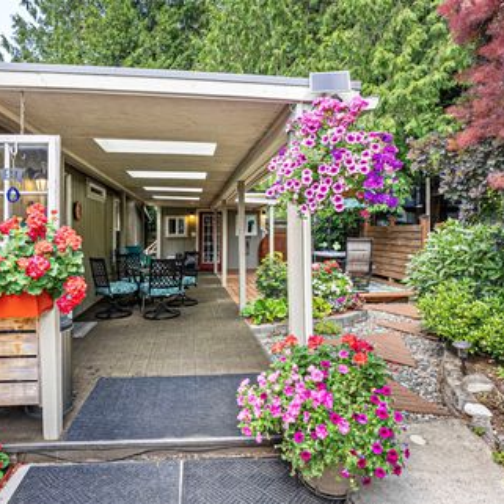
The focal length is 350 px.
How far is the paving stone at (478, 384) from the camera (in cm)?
287.7
